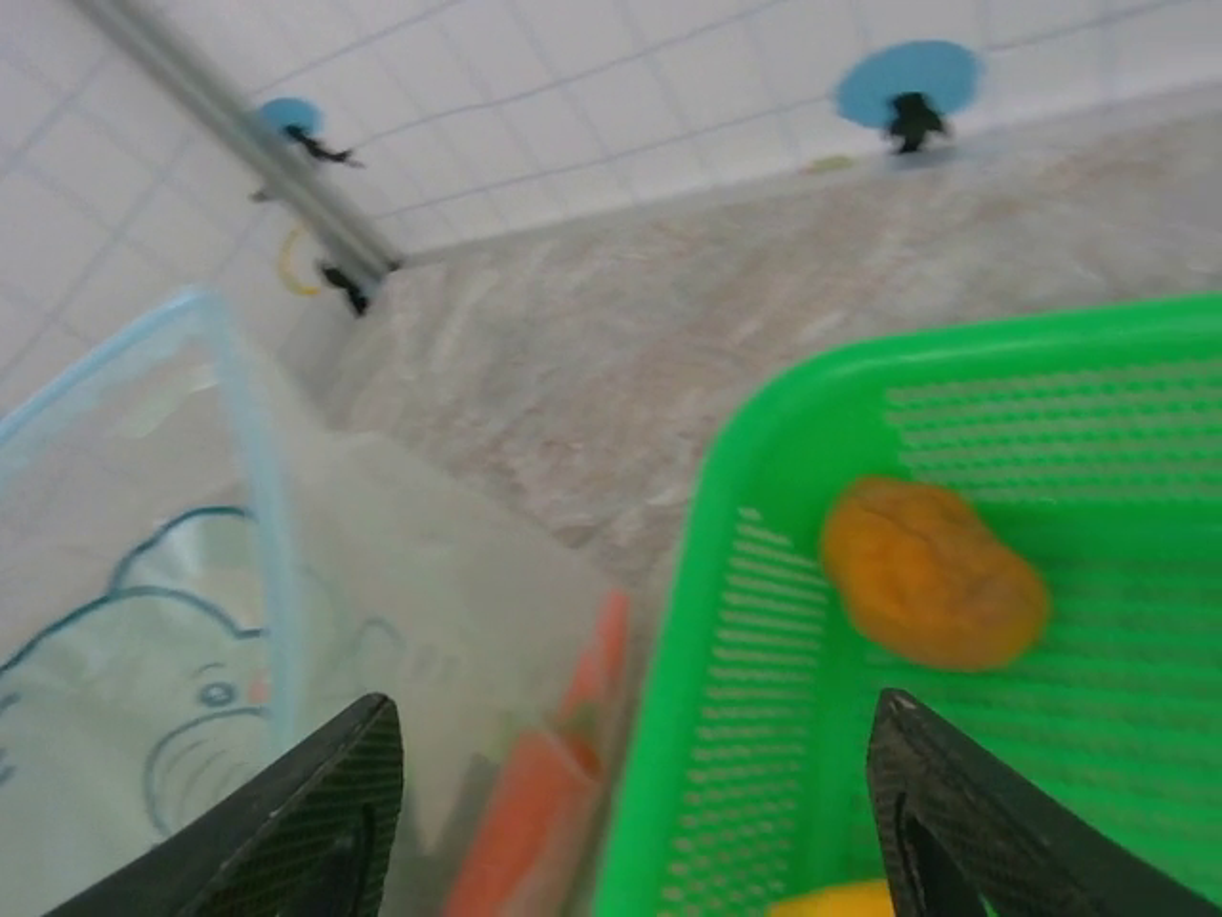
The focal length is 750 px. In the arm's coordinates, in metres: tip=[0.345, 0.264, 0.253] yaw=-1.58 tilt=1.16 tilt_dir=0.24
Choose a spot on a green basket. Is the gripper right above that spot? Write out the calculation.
Green basket: pixel (1070, 362)
Spot straight below the gripper: (975, 912)
Gap right in the image: about 0.087 m
Gap up in the image: about 0.153 m
Image right, in the arm's axes = (cos(yaw), sin(yaw)) = (cos(-1.58), sin(-1.58)) = (-0.009, -1.000)
Image up, in the arm's axes = (-sin(yaw), cos(yaw)) = (1.000, -0.009)
Move = gap right * image right + gap up * image up = 0.087 * (-0.009, -1.000) + 0.153 * (1.000, -0.009) = (0.152, -0.088) m
New position = tip + move = (0.345, 0.264) + (0.152, -0.088) = (0.497, 0.176) m
Distance to move = sqrt(0.152^2 + (-0.088)^2) = 0.176 m
Lined up (within 0.02 m)? 0.176 >= 0.02, so no
